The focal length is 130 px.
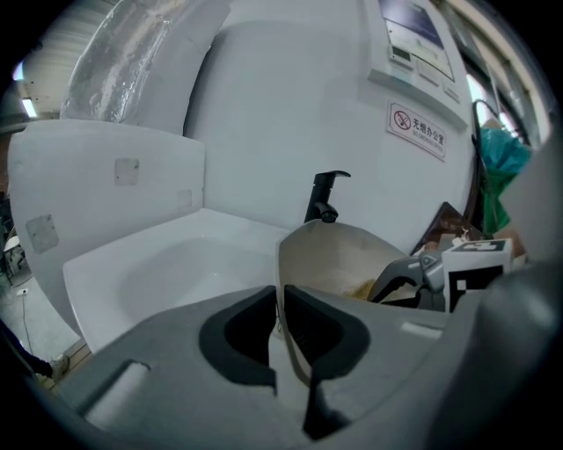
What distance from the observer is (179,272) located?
201 mm

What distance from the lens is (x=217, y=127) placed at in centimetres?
36.5

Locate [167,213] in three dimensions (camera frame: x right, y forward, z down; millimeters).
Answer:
(-318, 308, -25)

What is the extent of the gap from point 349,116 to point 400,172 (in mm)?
224

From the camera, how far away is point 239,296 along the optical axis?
0.08 meters

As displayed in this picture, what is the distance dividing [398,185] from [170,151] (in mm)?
656

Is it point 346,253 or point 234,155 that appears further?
point 234,155

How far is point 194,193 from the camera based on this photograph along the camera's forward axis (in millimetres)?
395

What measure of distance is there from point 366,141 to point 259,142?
313 millimetres

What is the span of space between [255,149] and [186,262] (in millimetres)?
347

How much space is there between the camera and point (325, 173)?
0.820 ft

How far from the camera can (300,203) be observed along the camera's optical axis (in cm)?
38.5

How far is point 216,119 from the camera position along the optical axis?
0.36 metres

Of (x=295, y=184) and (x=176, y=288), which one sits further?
(x=295, y=184)

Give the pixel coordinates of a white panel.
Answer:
(96, 201)

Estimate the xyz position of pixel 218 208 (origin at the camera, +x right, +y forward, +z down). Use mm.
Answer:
(-216, 438, -47)

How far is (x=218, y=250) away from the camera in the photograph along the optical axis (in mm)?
277

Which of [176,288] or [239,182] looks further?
[239,182]
